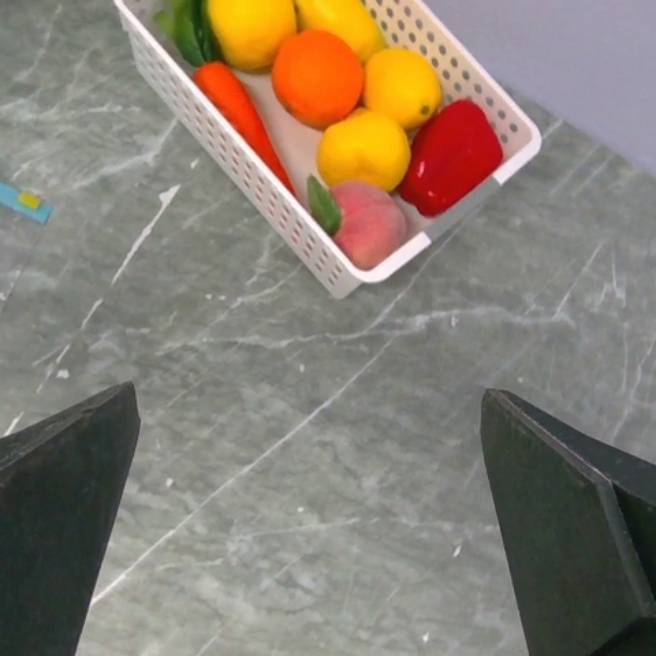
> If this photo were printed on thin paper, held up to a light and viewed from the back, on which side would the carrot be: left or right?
Right.
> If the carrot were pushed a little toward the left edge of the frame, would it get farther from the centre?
Yes.
